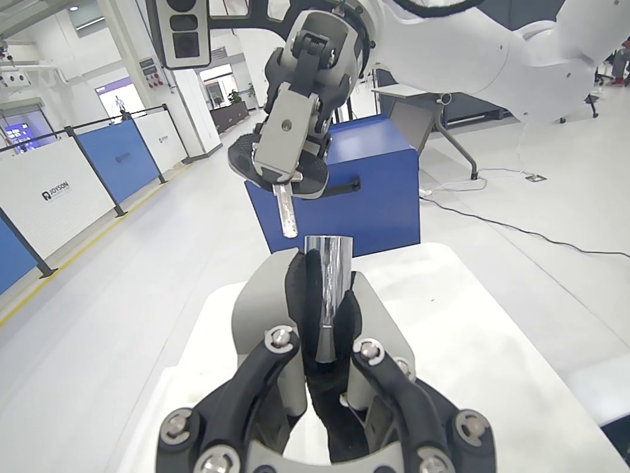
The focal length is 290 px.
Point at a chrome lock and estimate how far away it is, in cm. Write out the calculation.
Location: (327, 279)
Opposite edges: (328, 235), (328, 362)
Apparent span = 362 − 235 = 127 px
Actual span ≈ 5.0 cm
Depth = focal length × actual span ÷ apparent span = 290 × 5.0 ÷ 127 = 11.4 cm
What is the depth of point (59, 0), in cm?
371.1
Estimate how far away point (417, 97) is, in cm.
218.1
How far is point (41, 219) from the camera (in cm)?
268.6
